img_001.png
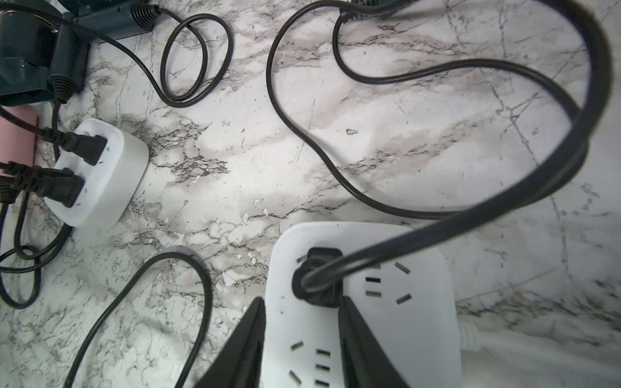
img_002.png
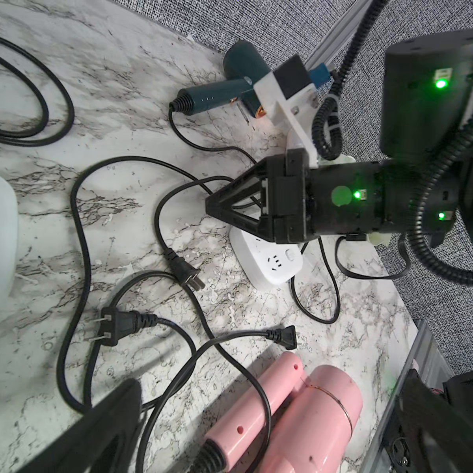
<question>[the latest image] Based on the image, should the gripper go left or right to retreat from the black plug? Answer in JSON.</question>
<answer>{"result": "right"}</answer>
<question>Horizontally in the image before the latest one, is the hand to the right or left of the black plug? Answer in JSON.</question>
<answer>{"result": "right"}</answer>
